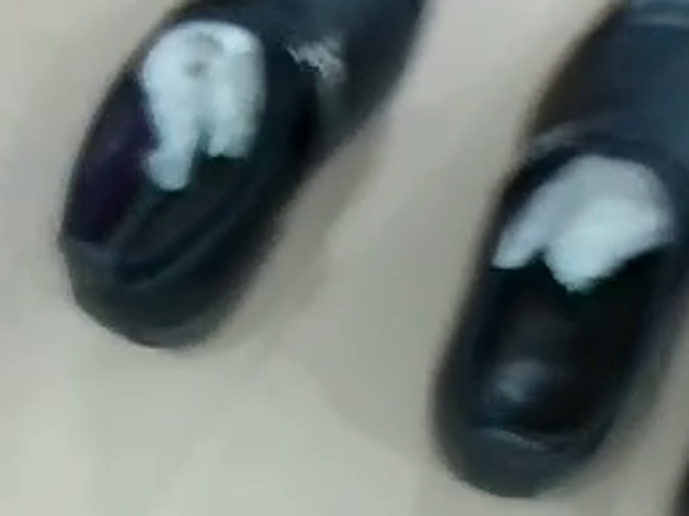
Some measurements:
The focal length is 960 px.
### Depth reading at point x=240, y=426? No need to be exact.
About 41 cm.

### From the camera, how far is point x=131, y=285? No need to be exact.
About 35 cm.

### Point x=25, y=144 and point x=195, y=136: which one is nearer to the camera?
Point x=195, y=136.

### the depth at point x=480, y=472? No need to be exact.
About 34 cm.

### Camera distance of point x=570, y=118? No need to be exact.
About 37 cm.

